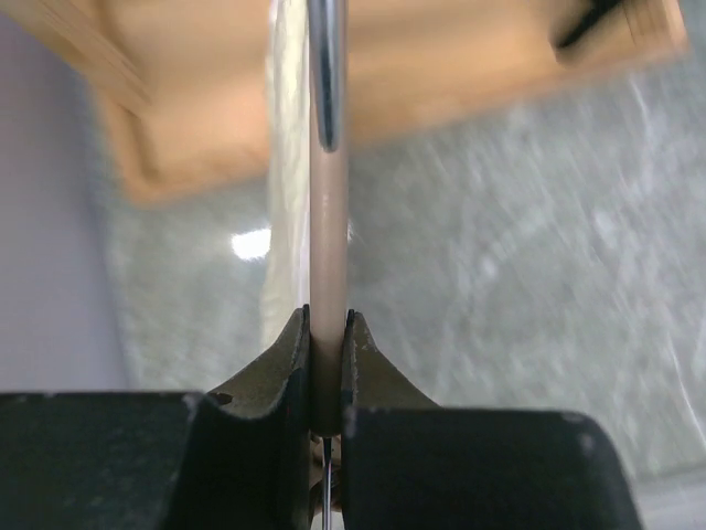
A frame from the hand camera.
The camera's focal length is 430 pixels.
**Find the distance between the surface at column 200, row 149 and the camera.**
around 451 mm

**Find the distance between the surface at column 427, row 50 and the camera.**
around 463 mm

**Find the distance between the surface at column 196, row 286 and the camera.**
around 458 mm

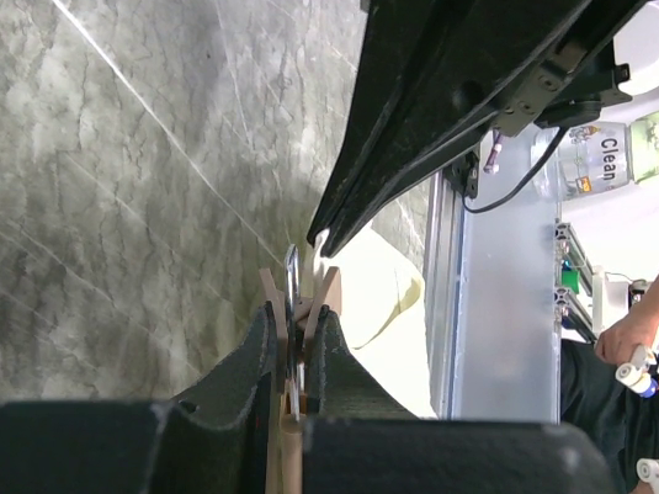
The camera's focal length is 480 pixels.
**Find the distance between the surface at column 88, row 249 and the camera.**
around 181 mm

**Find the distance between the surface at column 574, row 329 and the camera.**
around 973 mm

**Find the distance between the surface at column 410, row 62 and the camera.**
around 132 mm

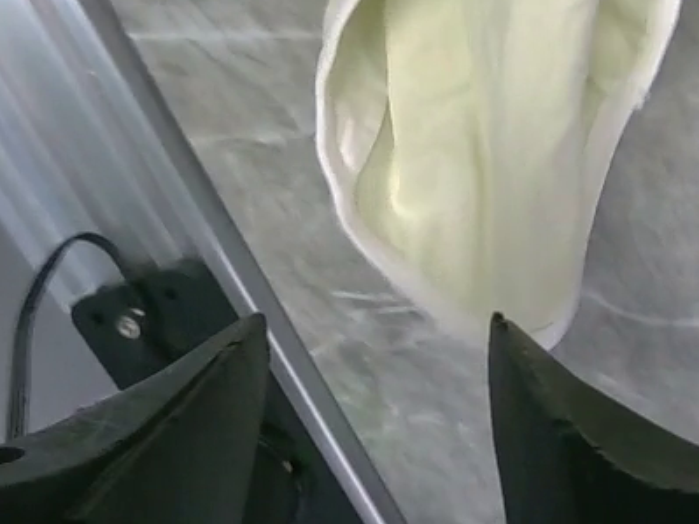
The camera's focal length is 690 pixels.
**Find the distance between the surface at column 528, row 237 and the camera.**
around 169 mm

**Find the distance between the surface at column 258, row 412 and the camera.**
around 142 mm

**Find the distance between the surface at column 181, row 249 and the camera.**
around 281 mm

